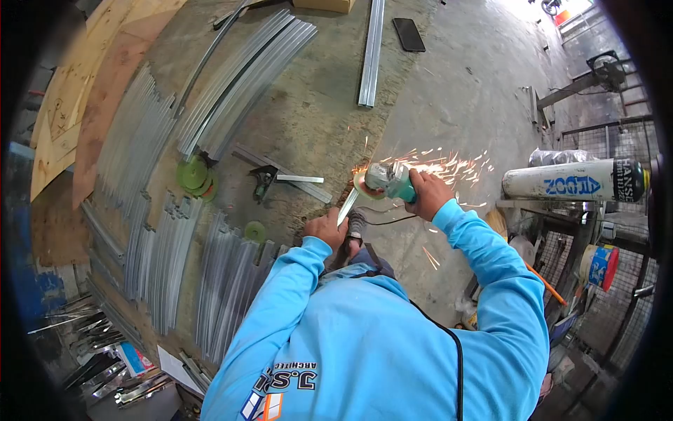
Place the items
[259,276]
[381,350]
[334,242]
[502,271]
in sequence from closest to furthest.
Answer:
1. [381,350]
2. [502,271]
3. [334,242]
4. [259,276]

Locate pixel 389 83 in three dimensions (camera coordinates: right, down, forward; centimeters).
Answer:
(15.4, -36.4, 53.8)

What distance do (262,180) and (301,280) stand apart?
288 mm

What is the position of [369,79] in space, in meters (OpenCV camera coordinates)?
(0.092, -0.359, 0.519)

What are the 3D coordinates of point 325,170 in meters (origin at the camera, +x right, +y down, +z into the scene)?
(-0.027, -0.100, 0.556)

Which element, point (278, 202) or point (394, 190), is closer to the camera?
point (394, 190)

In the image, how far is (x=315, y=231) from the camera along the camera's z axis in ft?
1.624

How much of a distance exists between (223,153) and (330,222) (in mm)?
373

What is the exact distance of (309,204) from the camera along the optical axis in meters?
0.560

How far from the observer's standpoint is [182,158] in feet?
1.777

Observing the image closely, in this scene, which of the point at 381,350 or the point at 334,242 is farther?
the point at 334,242

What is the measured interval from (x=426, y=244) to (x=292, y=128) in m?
1.083

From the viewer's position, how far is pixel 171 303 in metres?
0.535

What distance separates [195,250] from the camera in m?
0.560

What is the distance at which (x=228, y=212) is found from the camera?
0.557m

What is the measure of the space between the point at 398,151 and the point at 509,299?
1136 millimetres

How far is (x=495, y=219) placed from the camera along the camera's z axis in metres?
1.239

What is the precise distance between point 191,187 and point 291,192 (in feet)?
1.058

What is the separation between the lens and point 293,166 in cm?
55.5

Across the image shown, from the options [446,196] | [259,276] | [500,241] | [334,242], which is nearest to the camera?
[500,241]

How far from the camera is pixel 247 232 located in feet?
1.824

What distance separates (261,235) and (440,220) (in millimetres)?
444

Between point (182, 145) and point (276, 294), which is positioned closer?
point (276, 294)
